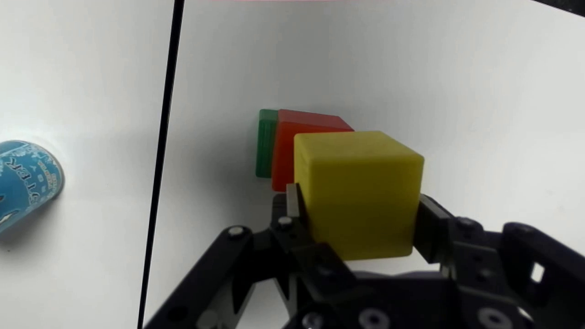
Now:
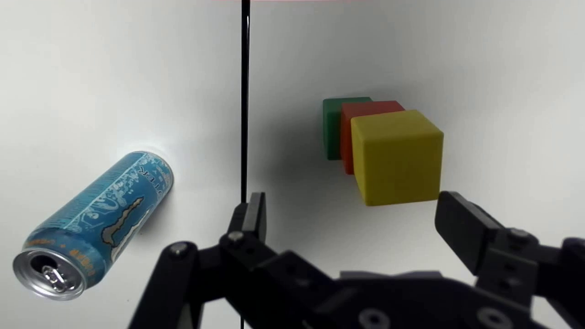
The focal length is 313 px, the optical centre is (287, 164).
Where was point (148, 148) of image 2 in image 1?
[33, 139]
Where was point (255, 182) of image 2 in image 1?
[171, 194]
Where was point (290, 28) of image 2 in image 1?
[229, 22]
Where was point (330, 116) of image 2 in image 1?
[262, 124]
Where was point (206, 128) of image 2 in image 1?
[115, 124]
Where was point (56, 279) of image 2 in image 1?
out of view
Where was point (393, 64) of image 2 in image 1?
[337, 82]
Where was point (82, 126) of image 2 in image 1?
out of view
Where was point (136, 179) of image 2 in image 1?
[1, 172]
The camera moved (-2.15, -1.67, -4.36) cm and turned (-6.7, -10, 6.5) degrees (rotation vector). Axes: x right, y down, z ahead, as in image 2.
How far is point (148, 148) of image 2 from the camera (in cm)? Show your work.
In image 1: (33, 139)
Lens distortion: small
With the camera's turn undone = (33, 139) rotated by (6.7, 10, -6.5) degrees = (108, 130)
Shift in x = 108 - 148 = -40 px
Pixels from centre = 108 - 287 = -179 px
Depth = (focal length * move right - pixels from centre * move ahead) / shift = (313 * (-2.15) - (-179) * (-4.36)) / (-40) = (-672.95 - 780.44) / (-40) = -1453.39 / (-40) = 36.3 cm
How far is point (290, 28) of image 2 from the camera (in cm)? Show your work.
In image 1: (229, 22)
Lens distortion: small
With the camera's turn undone = (229, 22) rotated by (6.7, 10, -6.5) degrees = (264, -16)
Shift in y = -16 - 28 = -44 px
Pixels from centre = -16 - 164 = -180 px
Depth = (focal length * move down - pixels from centre * move ahead) / shift = (313 * (-1.67) - (-180) * (-4.36)) / (-44) = (-522.71 - 784.8) / (-44) = -1307.51 / (-44) = 29.7 cm
